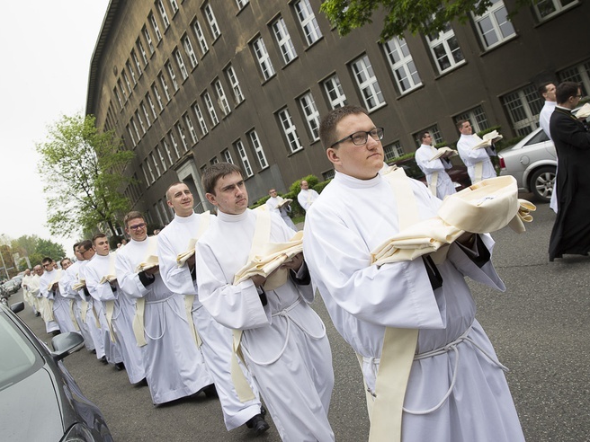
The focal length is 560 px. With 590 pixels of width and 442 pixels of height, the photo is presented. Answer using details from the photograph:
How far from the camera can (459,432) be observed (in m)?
2.35

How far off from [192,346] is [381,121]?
17.0 metres

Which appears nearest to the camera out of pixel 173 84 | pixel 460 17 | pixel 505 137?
pixel 460 17

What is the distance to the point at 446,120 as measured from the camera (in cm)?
1937

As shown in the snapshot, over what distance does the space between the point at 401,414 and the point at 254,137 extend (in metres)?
29.0

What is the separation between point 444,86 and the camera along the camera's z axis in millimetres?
19107

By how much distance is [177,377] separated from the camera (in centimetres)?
645

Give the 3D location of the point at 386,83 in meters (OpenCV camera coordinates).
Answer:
(3.42, -5.16, 20.86)

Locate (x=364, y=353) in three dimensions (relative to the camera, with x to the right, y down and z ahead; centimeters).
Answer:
(32, 61, 256)

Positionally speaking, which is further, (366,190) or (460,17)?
(460,17)

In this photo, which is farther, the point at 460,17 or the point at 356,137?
the point at 460,17

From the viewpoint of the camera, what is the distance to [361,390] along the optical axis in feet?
16.2

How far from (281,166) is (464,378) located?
2640cm

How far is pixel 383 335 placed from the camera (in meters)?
2.41

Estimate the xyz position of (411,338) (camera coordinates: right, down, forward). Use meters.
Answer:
(0.48, 0.49, 2.31)

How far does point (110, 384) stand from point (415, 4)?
1028 cm

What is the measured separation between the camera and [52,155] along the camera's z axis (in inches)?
1809

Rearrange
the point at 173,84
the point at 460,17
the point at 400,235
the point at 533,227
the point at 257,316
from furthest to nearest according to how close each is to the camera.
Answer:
the point at 173,84, the point at 460,17, the point at 533,227, the point at 257,316, the point at 400,235

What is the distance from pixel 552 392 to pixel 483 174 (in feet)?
32.3

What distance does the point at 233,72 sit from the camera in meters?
29.6

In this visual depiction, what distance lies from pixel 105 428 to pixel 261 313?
1165mm

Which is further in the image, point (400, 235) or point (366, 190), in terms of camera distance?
point (366, 190)

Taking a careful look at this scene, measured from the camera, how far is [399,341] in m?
2.33
